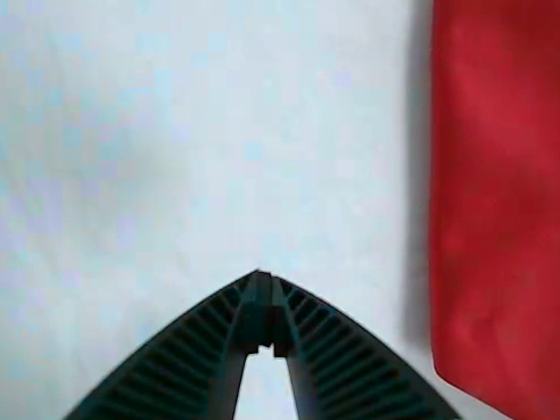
The estimated depth of the red shirt at pixel (x=550, y=194) from the camera is 17.4 cm.
The distance between the lens and the spot at pixel (x=264, y=123) is 18.0 cm.
In camera coordinates, the spot at pixel (x=474, y=35) has a depth of 16.5 cm.
The depth at the spot at pixel (x=553, y=175) is 17.3 cm.
From the red shirt at pixel (x=550, y=194) to the spot at pixel (x=442, y=116) it is 4.6 cm.
The spot at pixel (x=474, y=26) appears at a camera distance of 16.5 cm.
